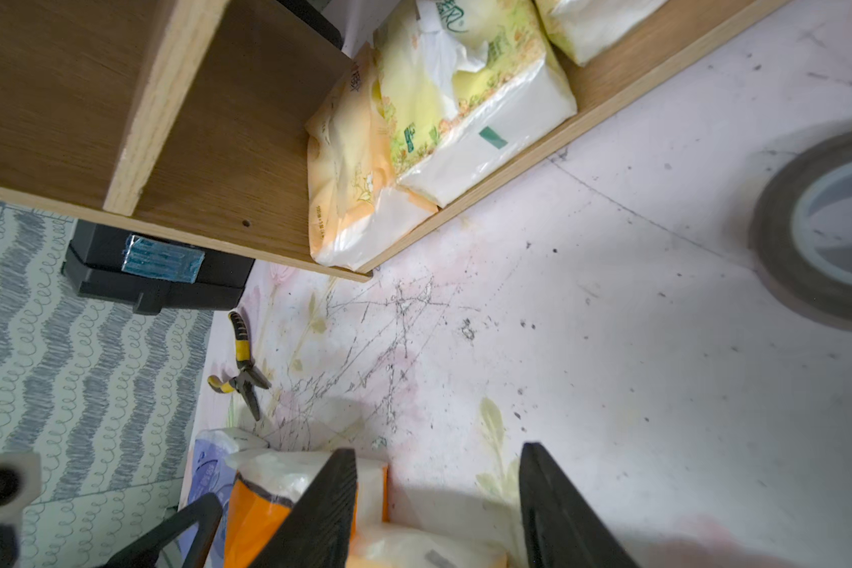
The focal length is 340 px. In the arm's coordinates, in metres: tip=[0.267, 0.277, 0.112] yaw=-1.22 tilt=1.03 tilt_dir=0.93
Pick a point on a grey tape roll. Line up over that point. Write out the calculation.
Grey tape roll: at (830, 176)
Spot straight below the gripper: (573, 437)
Gap right in the picture ≈ 0.101 m
Gap up in the picture ≈ 0.079 m
Picture right, in the arm's axes = (cos(yaw), sin(yaw)) = (cos(-1.22), sin(-1.22)) = (0.344, -0.939)
Picture up, in the arm's axes = (-sin(yaw), cos(yaw)) = (0.939, 0.344)
Move = gap right × picture right + gap up × picture up = 0.101 × (0.344, -0.939) + 0.079 × (0.939, 0.344) = (0.109, -0.068) m
Goal = tip + move = (0.267, 0.277) + (0.109, -0.068) = (0.376, 0.209) m
Distance to move = √(0.109² + (-0.068)²) = 0.128 m
Lined up to begin with (within 0.02 m)? 0.128 ≥ 0.02, so no
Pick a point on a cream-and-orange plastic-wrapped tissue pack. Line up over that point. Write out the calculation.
Cream-and-orange plastic-wrapped tissue pack: at (477, 94)
Spot straight below the gripper: (573, 437)
Gap right in the picture ≈ 0.005 m (measured in the arm's xy plane; from this camera angle, the point appears left of the landing spot)
Gap up in the picture ≈ 0.136 m
Picture right, in the arm's axes = (cos(yaw), sin(yaw)) = (cos(-1.22), sin(-1.22)) = (0.344, -0.939)
Picture up, in the arm's axes = (-sin(yaw), cos(yaw)) = (0.939, 0.344)
Move = gap right × picture right + gap up × picture up = 0.005 × (0.344, -0.939) + 0.136 × (0.939, 0.344) = (0.129, 0.042) m
Goal = tip + move = (0.267, 0.277) + (0.129, 0.042) = (0.396, 0.319) m
Distance to move = √(0.129² + 0.042²) = 0.136 m
Lined up to begin with (within 0.02 m)? 0.136 ≥ 0.02, so no
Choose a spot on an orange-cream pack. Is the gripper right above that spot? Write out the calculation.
Orange-cream pack: at (275, 474)
Spot straight below the gripper: (573, 437)
Gap right in the picture ≈ -0.173 m
Gap up in the picture ≈ -0.029 m
Picture right, in the arm's axes = (cos(yaw), sin(yaw)) = (cos(-1.22), sin(-1.22)) = (0.344, -0.939)
Picture up, in the arm's axes = (-sin(yaw), cos(yaw)) = (0.939, 0.344)
Move = gap right × picture right + gap up × picture up = -0.173 × (0.344, -0.939) + (-0.029) × (0.939, 0.344) = (-0.087, 0.152) m
Goal = tip + move = (0.267, 0.277) + (-0.087, 0.152) = (0.180, 0.429) m
Distance to move = √((-0.087)² + 0.152²) = 0.175 m
Lined up (within 0.02 m)? 0.175 ≥ 0.02, so no
